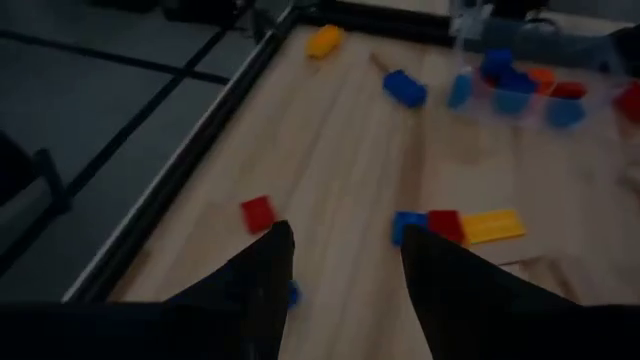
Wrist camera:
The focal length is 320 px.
Q: For the red block near 258,213, the stationary target, which direction must the small blue block near 405,89 be moved horizontally in the image?
A: left
Q: In this photo, is the gripper on the right or the left side of the yellow block near 494,225?
A: left
Q: The small blue block near 405,89 is the goal: which vertical direction on screen gets the red block near 258,213 there?
A: up
Q: Toward the yellow block near 494,225, does the small blue block near 405,89 need to move up or down in the image?
A: down
